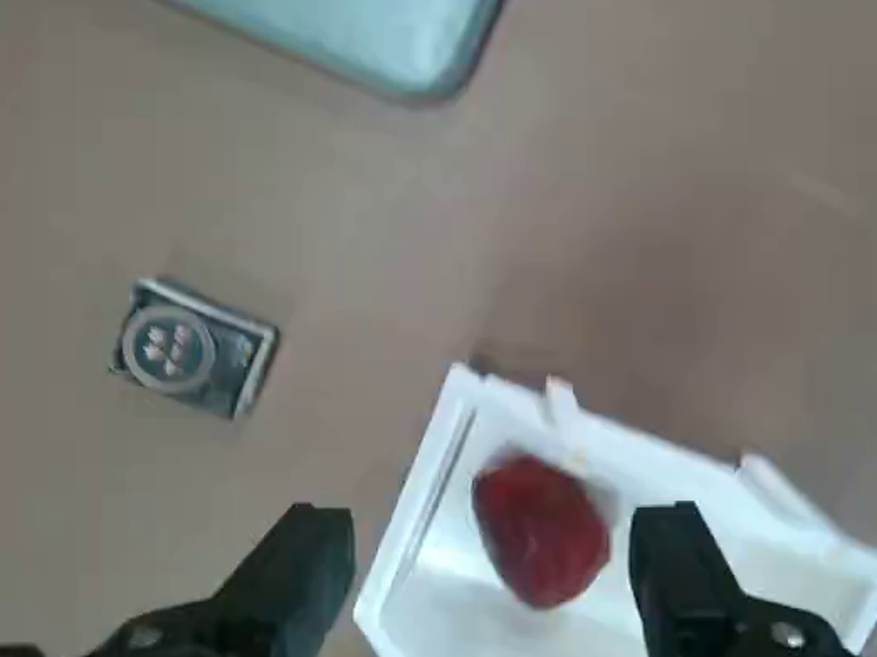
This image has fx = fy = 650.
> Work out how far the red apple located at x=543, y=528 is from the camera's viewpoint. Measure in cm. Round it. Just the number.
34
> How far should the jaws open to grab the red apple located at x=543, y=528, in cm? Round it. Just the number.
6
